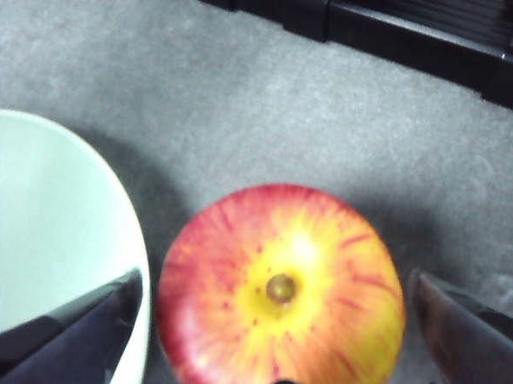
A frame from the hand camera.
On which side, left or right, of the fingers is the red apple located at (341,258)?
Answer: right
